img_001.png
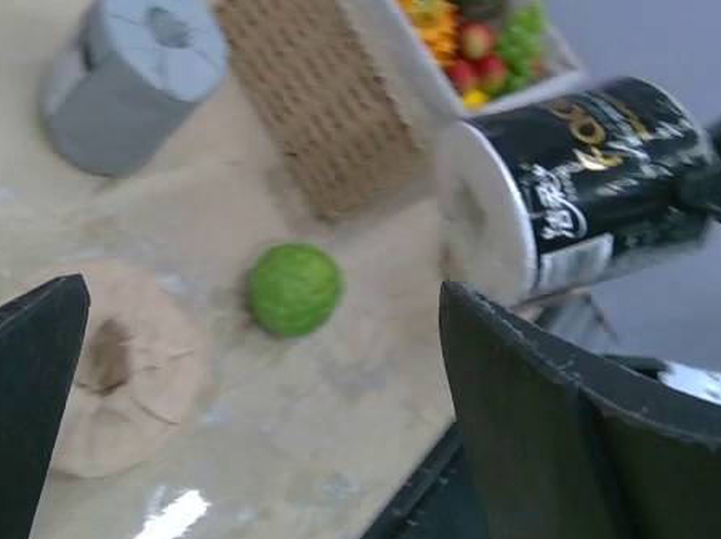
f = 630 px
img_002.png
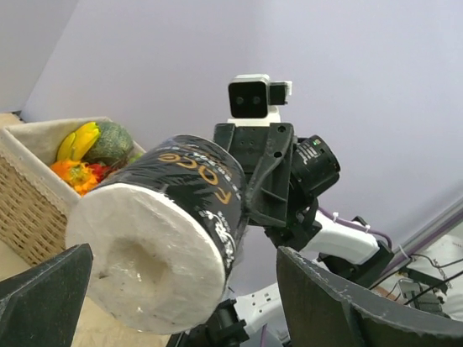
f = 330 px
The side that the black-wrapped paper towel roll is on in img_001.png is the right.
